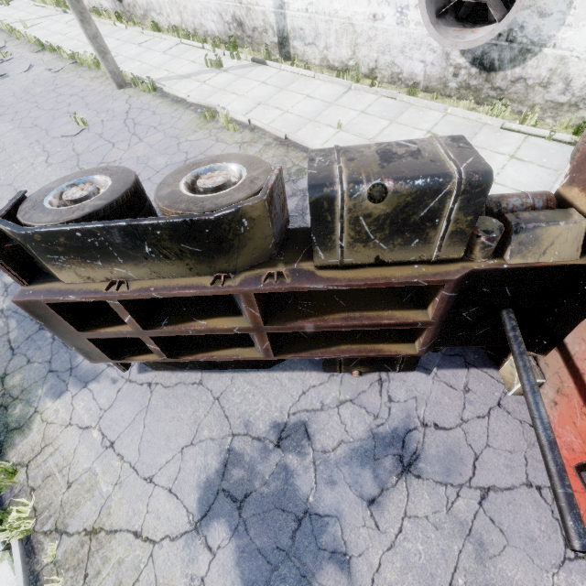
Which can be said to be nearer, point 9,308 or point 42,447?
point 42,447

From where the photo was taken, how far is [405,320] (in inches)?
125

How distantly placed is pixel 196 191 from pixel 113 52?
1560cm

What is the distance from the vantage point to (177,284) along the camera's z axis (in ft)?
9.97

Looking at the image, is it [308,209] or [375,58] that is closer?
[308,209]

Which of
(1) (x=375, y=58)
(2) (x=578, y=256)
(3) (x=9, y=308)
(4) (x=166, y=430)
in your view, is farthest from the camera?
(1) (x=375, y=58)

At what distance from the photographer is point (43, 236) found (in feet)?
9.08

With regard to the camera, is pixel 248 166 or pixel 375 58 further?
pixel 375 58

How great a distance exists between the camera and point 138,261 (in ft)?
9.71

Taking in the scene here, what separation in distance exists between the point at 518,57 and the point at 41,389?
11.9 metres

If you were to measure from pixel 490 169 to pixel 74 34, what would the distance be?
22525 mm

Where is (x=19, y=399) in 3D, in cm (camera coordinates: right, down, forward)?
(-464, 181, 497)

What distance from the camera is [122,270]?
121 inches

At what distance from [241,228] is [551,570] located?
4.91 meters

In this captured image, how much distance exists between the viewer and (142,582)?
354cm

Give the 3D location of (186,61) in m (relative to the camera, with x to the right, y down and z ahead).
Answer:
(-4.27, -9.25, 11.73)

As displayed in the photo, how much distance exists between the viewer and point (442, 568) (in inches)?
130

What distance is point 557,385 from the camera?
10.8 feet

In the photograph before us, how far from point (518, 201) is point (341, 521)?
408cm

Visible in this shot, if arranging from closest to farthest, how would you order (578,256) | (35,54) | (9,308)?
(578,256)
(9,308)
(35,54)

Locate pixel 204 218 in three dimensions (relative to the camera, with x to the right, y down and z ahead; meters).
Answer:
(-0.77, -0.65, 2.54)

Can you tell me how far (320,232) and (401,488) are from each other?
134 inches

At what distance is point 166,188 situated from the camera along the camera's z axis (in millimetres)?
3090
